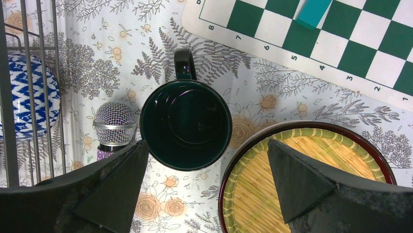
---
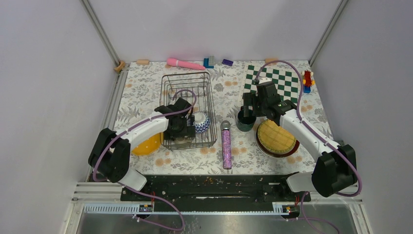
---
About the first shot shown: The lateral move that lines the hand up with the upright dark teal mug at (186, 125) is 29 millimetres to the left.
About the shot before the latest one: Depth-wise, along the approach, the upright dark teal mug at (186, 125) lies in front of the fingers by 91 millimetres.
